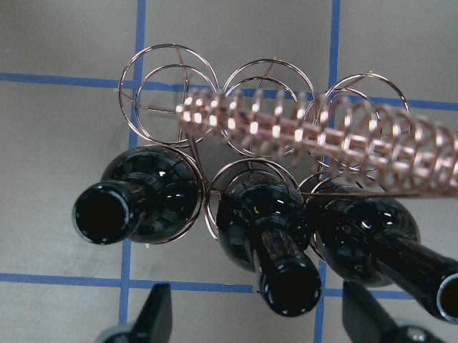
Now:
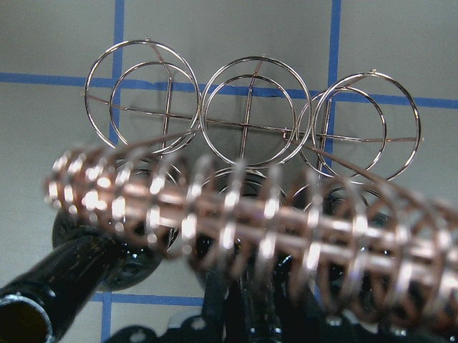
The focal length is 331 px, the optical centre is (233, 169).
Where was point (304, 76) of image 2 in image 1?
[309, 78]
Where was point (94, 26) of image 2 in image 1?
[117, 33]
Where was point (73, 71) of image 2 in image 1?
[97, 74]
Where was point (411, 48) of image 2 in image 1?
[403, 54]
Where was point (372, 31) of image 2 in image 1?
[368, 40]
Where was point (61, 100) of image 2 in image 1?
[86, 100]
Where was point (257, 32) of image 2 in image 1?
[265, 40]
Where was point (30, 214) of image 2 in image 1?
[55, 204]
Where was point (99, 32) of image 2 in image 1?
[122, 39]
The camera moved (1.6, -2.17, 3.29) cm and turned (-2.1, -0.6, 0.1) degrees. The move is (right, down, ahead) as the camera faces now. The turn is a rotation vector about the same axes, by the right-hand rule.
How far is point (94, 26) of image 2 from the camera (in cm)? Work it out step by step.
Same point in image 1: (117, 33)
Lens distortion: small
Corrected for the turn = (117, 33) rotated by (2.1, 0.6, -0.1) degrees = (119, 19)
Shift in x = 119 - 94 = 25 px
Pixels from centre = 119 - 233 = -114 px
Depth = (focal length × move right - pixels from centre × move ahead) / shift = (331 × 1.6 - (-114) × 3.29) / 25 = (529.6 - (-375.06)) / 25 = 904.66 / 25 = 36.2 cm
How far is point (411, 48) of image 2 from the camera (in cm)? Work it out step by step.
Same point in image 1: (403, 54)
Lens distortion: small
Corrected for the turn = (403, 54) rotated by (2.1, 0.6, -0.1) degrees = (410, 39)
Shift in y = 39 - 48 = -9 px, too small to triangulate
Estimated depth ≈ 36.3 cm
